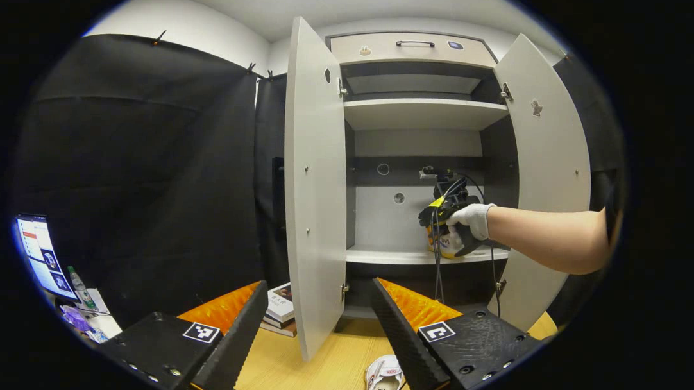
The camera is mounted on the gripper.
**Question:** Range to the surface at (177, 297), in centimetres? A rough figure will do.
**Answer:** 51 cm

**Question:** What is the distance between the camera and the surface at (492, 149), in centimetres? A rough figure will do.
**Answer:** 54 cm

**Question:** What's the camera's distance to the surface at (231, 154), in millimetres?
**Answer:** 813 mm

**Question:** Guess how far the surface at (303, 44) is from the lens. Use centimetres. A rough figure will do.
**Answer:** 24 cm

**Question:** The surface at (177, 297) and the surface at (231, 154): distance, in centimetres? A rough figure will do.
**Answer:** 77 cm

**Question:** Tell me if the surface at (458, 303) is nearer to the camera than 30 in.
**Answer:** yes

